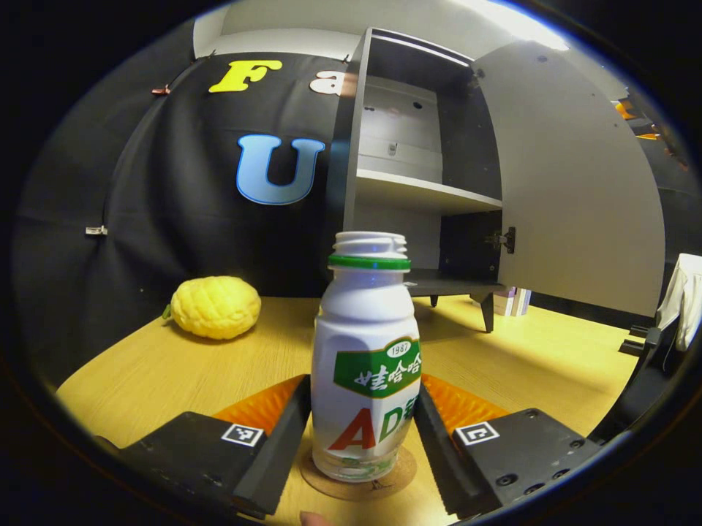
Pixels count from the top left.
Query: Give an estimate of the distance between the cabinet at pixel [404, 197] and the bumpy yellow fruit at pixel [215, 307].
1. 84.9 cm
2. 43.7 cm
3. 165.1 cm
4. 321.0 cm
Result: 2
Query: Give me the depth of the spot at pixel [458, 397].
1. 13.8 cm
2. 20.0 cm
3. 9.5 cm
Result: 3
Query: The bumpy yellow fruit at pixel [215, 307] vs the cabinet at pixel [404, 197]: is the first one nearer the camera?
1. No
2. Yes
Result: 2
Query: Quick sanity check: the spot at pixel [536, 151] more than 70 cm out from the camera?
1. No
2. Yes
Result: 1
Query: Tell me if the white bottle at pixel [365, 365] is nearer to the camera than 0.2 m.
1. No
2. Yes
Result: 2
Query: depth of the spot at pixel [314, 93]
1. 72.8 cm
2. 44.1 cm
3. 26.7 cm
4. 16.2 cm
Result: 1
